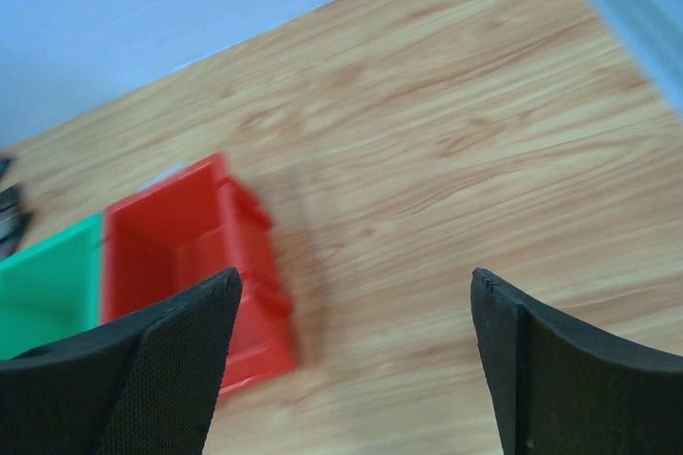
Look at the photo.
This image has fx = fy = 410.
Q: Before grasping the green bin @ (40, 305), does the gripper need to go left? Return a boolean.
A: True
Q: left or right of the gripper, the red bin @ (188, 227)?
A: Left, I think.
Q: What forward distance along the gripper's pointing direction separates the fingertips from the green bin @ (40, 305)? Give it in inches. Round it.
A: Still 4 inches.
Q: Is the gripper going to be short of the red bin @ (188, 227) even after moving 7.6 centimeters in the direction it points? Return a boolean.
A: True
